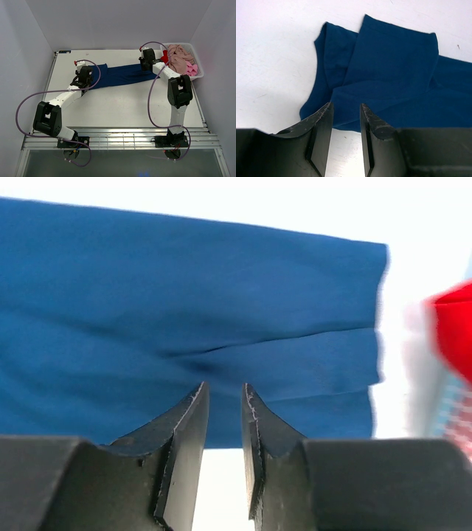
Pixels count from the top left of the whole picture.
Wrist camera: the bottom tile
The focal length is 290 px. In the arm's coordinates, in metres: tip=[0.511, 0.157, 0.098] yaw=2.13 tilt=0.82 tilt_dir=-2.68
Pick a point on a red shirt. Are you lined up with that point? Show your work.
Red shirt: pixel (453, 324)
Going straight down, the gripper lands at: (218, 373)
Gap right in the picture ≈ 0.134 m
Gap up in the picture ≈ 0.035 m
Picture right, in the arm's axes = (cos(yaw), sin(yaw)) = (cos(2.13), sin(2.13)) = (-0.531, 0.848)
Picture up, in the arm's axes = (-sin(yaw), cos(yaw)) = (-0.848, -0.531)
Move = gap right × picture right + gap up × picture up = 0.134 × (-0.531, 0.848) + 0.035 × (-0.848, -0.531) = (-0.101, 0.095) m
Target = tip + move = (0.511, 0.157) + (-0.101, 0.095) = (0.410, 0.252) m
Distance to move = √((-0.101)² + 0.095²) = 0.139 m
Lined up (within 0.02 m)? 0.139 ≥ 0.02, so no
